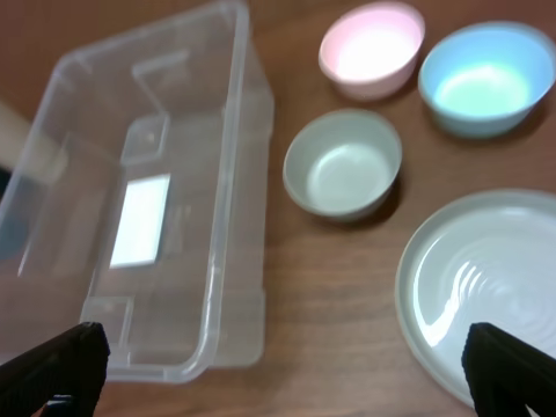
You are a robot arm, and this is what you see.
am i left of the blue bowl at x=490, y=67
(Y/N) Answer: Y
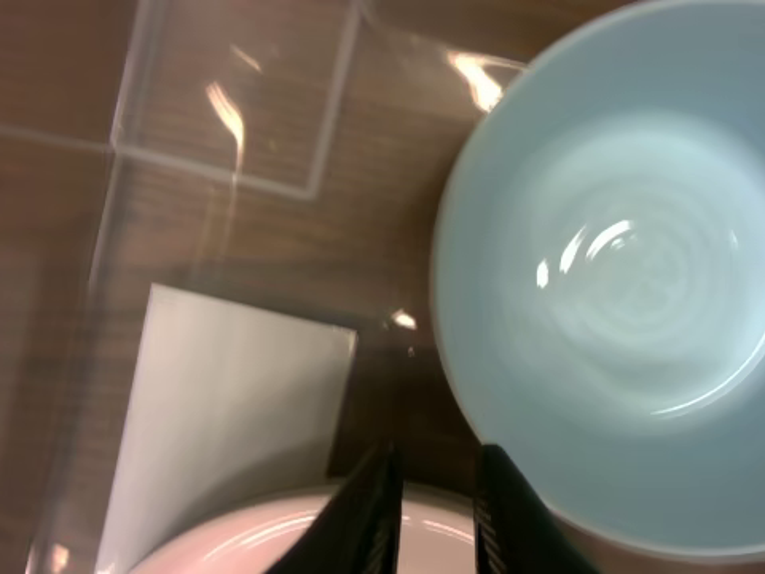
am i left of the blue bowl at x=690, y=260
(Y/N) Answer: Y
